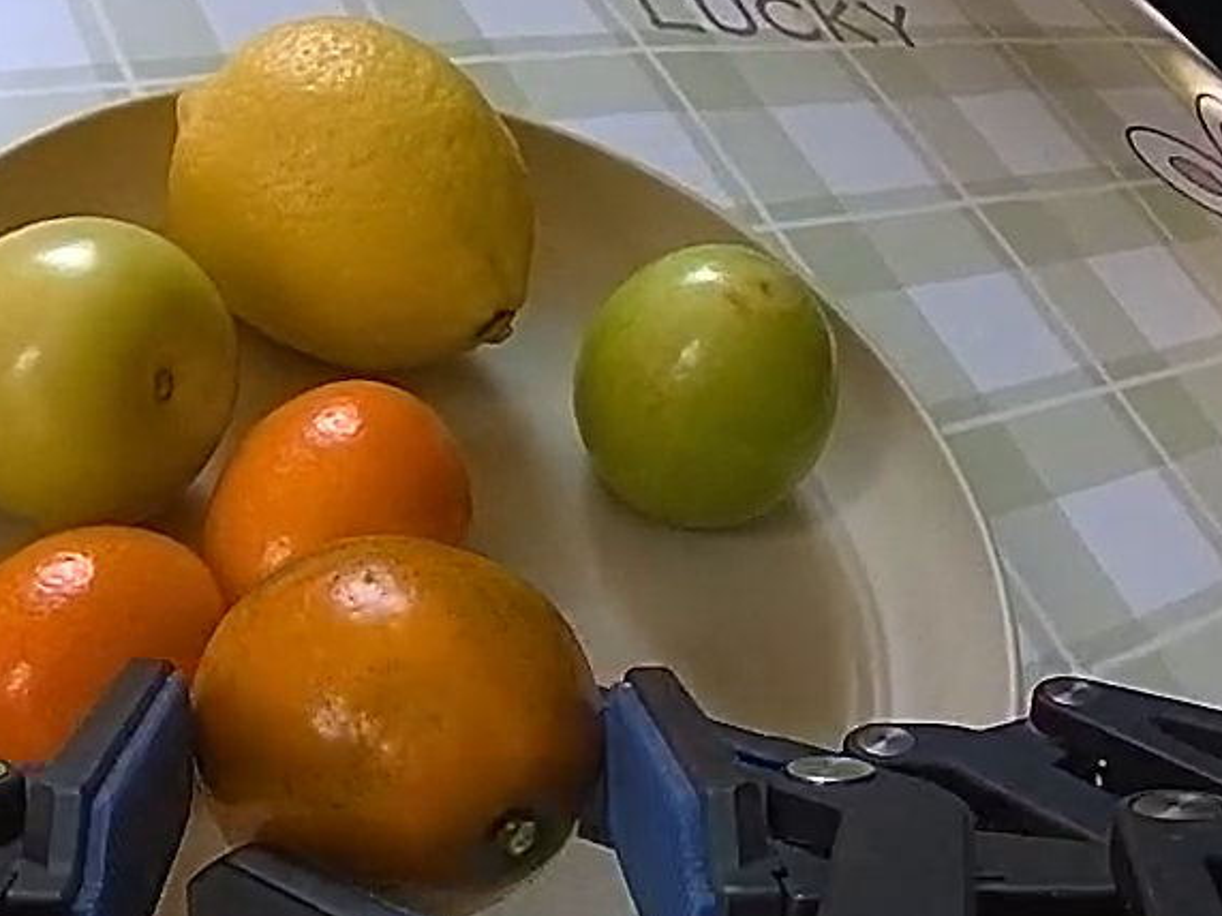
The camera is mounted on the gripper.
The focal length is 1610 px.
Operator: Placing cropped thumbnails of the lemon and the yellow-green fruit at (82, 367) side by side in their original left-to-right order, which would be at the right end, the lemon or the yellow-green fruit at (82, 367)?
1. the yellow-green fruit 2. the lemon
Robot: 2.
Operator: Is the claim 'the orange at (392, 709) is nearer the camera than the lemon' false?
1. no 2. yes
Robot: 1.
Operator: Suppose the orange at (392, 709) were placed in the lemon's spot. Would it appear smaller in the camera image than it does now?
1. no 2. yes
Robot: 2.
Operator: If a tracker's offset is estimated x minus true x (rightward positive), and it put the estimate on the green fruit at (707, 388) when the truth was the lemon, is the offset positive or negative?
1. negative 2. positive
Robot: 2.
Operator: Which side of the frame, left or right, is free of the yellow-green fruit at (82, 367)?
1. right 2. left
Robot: 1.
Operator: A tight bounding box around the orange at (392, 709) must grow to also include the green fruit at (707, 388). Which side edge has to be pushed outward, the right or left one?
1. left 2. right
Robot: 2.
